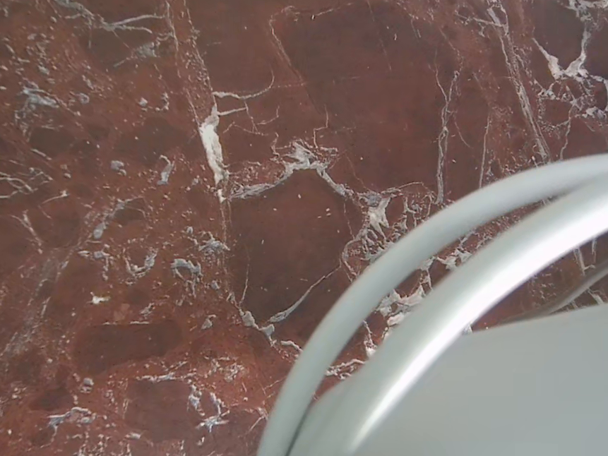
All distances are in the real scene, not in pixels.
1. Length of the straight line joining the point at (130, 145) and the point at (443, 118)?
approx. 23.8 cm
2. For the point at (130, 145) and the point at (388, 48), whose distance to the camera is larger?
the point at (388, 48)
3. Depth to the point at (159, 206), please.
approx. 25.7 cm
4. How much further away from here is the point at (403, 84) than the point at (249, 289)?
approx. 9.0 cm
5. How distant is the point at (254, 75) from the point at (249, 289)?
approx. 12.6 cm
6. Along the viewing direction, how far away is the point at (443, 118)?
approx. 37.9 cm
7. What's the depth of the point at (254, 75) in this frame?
approx. 30.3 cm
